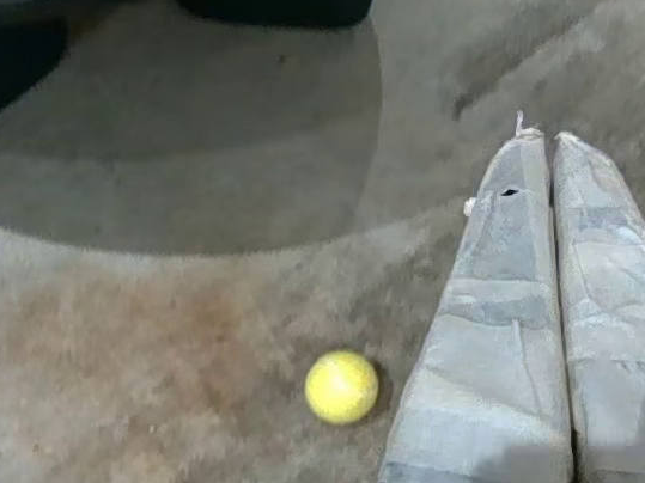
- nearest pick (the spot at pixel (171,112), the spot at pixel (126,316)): The spot at pixel (126,316)
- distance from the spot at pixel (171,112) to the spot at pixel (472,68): 37.2 centimeters
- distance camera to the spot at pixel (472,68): 97.3 centimeters
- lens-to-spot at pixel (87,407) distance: 77.5 centimeters
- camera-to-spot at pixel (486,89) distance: 95.6 centimeters
